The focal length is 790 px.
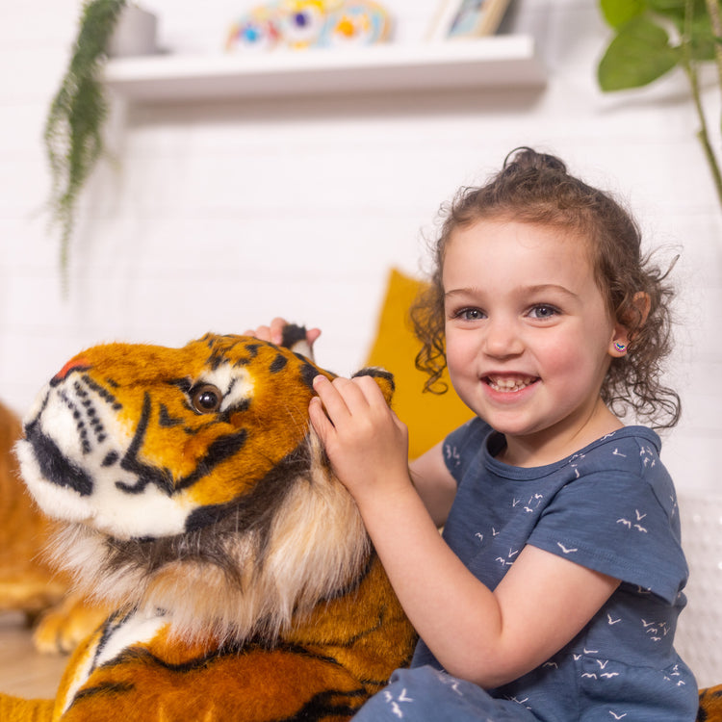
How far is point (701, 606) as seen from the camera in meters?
1.06

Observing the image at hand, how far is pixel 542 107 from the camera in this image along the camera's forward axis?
1654 mm

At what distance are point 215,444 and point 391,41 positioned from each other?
4.48 ft

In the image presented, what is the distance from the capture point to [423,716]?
594mm

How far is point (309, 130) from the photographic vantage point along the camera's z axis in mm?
1849

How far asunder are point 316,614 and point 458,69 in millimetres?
1241

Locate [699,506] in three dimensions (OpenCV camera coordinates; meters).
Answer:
(0.46, 0.20, 1.08)

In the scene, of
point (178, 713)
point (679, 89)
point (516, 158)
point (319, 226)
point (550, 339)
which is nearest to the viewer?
point (178, 713)

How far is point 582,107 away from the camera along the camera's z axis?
63.9 inches

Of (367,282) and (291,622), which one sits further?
(367,282)

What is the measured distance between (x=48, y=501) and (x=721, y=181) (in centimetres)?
131

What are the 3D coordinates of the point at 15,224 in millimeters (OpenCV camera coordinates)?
(-923, -364, 2109)

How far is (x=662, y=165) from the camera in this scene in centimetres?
157

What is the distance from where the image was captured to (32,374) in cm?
209

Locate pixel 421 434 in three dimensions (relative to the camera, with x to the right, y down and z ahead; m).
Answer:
(0.10, 0.12, 1.29)

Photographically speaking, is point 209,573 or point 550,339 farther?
point 550,339

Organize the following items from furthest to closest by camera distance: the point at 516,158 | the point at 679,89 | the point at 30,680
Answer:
the point at 679,89
the point at 30,680
the point at 516,158

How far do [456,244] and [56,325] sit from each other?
60.2 inches

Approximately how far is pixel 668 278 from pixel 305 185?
98 cm

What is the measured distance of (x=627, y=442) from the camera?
2.51ft

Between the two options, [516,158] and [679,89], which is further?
[679,89]

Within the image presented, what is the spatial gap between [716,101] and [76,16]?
1545 mm

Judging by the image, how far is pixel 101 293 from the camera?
2010 mm
